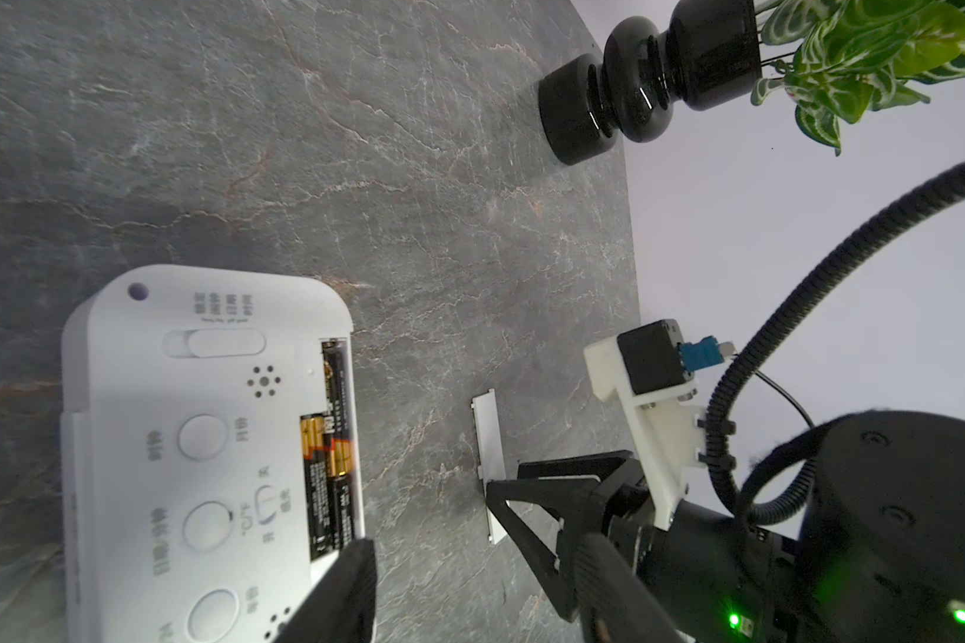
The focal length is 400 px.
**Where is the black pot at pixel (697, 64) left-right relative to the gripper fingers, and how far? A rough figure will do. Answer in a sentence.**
Taken left-right from the claw, the black pot at pixel (697, 64) is located 190 millimetres to the right.

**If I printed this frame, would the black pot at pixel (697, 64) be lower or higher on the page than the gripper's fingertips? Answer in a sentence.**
The black pot at pixel (697, 64) is higher in the frame.

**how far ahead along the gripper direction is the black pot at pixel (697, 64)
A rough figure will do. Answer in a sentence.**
The fingertips would come level with the black pot at pixel (697, 64) after a forward move of 327 millimetres.

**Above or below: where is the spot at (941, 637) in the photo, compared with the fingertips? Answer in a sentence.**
In the photo, the spot at (941, 637) is below the fingertips.

